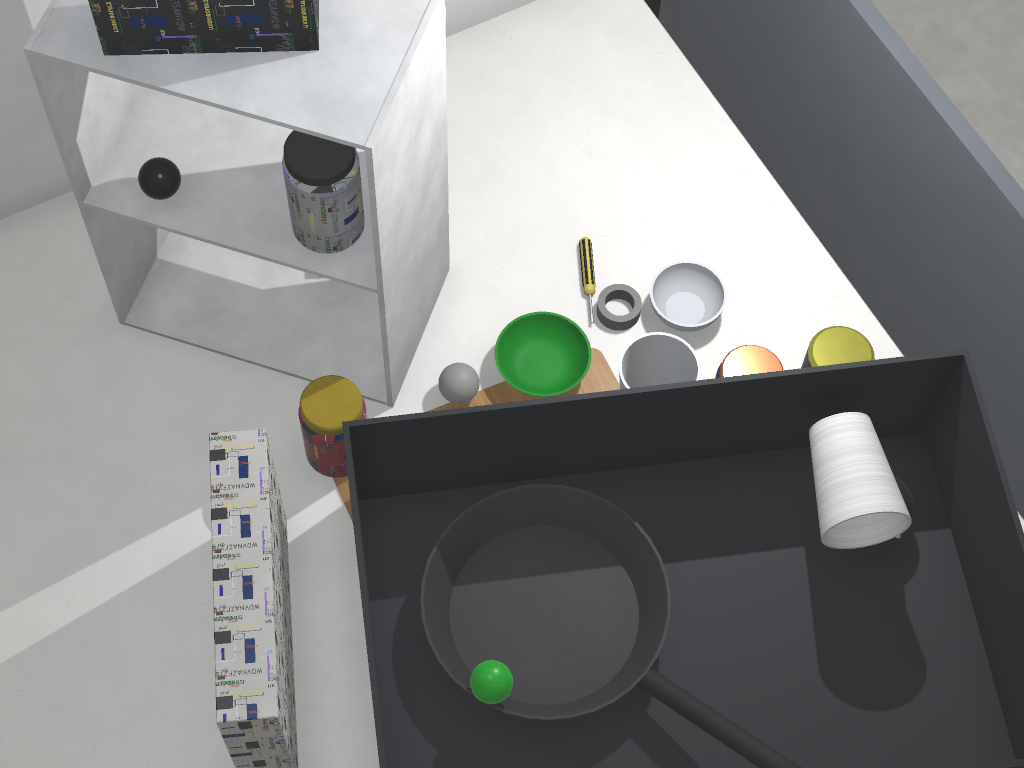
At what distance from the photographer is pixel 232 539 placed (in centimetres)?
152.8

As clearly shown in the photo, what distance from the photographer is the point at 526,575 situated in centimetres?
173.1

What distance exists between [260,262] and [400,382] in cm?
21.6

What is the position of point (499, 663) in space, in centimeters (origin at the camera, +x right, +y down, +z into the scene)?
(-1.2, 25.8, 161.7)

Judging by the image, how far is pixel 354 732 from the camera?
1.662 meters

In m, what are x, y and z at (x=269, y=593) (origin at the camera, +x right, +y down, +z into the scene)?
(-0.208, 0.180, 1.505)

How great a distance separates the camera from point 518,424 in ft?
5.473

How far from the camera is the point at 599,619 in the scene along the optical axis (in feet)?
5.613

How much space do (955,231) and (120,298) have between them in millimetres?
875

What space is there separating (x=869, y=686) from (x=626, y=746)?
0.244 m

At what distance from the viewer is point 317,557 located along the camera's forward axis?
174.5 cm

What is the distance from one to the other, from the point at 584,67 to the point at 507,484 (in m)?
0.544

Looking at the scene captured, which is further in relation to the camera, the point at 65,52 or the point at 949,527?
the point at 949,527

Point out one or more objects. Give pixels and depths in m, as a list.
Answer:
- jar (323, 192): 1.544 m
- bowl (543, 354): 1.852 m

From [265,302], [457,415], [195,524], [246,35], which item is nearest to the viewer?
[246,35]

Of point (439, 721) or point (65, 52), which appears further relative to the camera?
point (439, 721)

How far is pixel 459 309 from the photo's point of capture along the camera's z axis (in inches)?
74.12

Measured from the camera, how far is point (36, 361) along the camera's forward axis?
1.841 m
